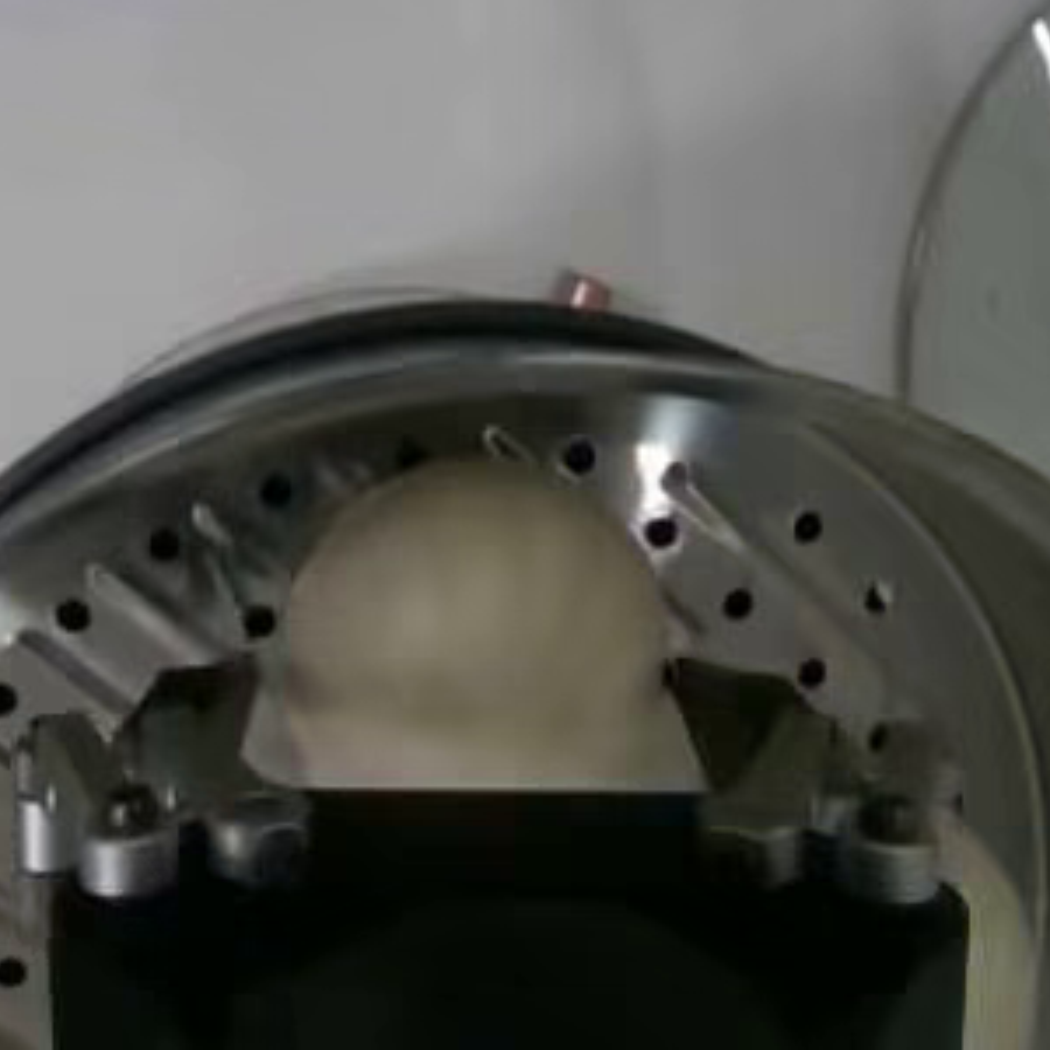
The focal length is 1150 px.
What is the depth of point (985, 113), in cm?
39.1
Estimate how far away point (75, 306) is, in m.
0.361
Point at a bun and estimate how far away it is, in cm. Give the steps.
Pixel: (474, 621)
Edges: (281, 623), (677, 623)
Size in the image = 677 - 281 = 396 px
True size: about 8.2 cm
Distance = focal length * true size / size in the image = 1150 * 8.2 / 396 = 23.8 cm
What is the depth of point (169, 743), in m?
0.170
